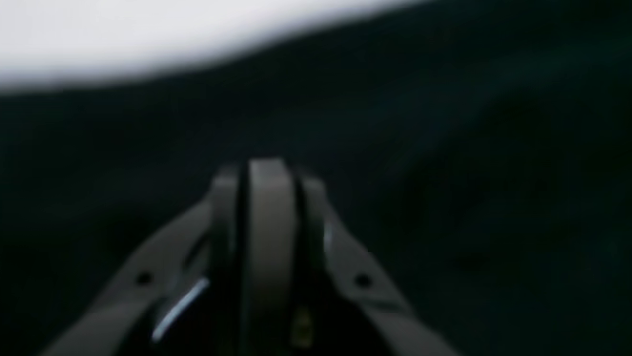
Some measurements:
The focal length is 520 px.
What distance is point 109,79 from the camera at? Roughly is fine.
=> The depth of point 109,79 is 184 millimeters.
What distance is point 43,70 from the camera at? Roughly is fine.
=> The depth of point 43,70 is 185 millimeters.
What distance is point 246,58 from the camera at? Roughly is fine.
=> The depth of point 246,58 is 182 millimeters.
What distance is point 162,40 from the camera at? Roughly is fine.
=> The depth of point 162,40 is 186 millimeters.
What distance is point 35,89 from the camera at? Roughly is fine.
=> The depth of point 35,89 is 184 millimeters.
